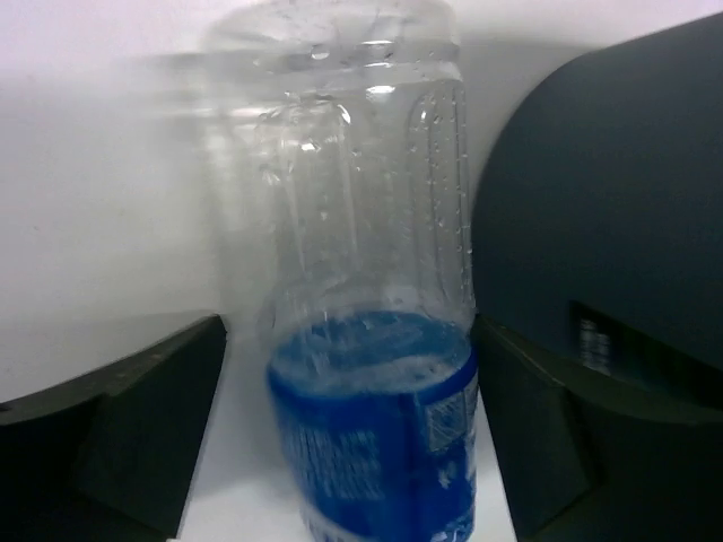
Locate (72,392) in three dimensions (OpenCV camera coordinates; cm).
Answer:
(-5.6, 2.3, 8.5)

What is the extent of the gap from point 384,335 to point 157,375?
0.06m

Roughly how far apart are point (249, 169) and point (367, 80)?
0.170 ft

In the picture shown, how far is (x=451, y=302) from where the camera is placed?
18.6 centimetres

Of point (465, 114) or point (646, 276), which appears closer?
point (646, 276)

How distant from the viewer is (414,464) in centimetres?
12.1

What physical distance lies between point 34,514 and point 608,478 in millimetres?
87

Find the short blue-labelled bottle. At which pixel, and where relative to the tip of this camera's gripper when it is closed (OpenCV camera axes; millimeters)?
[373,453], offset (9, 31, -29)

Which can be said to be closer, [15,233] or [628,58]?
[15,233]

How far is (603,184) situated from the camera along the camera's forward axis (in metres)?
0.12

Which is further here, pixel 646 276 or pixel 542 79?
pixel 542 79

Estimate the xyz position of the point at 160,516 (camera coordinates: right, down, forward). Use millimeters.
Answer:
(-49, 58, 104)

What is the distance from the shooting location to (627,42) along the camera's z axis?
162 millimetres

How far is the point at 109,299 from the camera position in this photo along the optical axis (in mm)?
136

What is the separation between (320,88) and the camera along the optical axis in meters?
0.15

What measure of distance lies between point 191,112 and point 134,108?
0.61 inches

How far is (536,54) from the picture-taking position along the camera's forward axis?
0.585ft

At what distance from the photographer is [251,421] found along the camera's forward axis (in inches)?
6.52
